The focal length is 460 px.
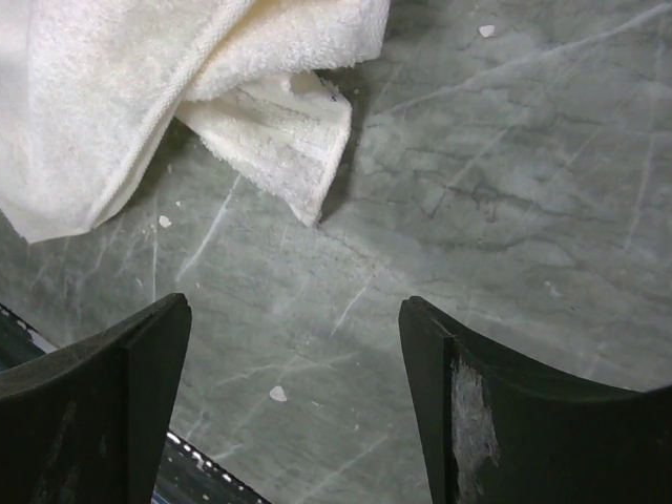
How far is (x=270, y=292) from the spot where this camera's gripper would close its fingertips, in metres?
0.07

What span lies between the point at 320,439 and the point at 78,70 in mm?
197

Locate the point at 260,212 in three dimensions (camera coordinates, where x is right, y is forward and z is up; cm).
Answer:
(-3.4, 20.5, 1.8)

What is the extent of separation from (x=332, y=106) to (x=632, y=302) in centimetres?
11.9

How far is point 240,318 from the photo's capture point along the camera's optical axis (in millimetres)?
227

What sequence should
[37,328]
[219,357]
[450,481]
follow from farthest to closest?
[37,328] > [219,357] > [450,481]

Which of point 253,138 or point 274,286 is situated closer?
point 253,138

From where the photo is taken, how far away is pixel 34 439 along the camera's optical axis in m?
0.07

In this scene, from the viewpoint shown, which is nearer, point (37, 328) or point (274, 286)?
point (274, 286)

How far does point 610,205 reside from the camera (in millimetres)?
144

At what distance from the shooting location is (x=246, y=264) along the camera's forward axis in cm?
21.6

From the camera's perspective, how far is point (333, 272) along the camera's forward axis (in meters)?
0.20

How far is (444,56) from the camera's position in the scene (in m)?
0.15

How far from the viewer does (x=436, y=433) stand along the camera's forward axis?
4.29 inches

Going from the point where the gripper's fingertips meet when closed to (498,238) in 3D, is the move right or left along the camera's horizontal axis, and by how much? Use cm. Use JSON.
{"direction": "right", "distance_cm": 7.0}

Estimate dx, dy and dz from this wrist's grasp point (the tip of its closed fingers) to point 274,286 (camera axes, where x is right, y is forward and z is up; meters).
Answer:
(-0.015, 0.063, 0.002)

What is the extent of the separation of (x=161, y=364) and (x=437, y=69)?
128 millimetres

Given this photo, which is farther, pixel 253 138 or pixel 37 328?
pixel 37 328

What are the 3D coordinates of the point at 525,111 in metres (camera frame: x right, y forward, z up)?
(0.060, 0.148, 0.045)

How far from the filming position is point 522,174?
0.15m

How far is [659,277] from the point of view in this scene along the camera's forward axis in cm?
14.3

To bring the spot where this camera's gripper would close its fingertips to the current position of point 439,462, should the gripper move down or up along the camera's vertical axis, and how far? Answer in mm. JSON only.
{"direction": "down", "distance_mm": 31}

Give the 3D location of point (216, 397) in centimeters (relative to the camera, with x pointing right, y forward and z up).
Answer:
(-6.7, 25.1, -8.1)

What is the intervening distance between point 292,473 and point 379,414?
0.07 metres

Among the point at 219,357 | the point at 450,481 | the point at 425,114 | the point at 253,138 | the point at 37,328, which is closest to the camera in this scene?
the point at 450,481

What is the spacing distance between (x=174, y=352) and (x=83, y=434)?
2.02 inches
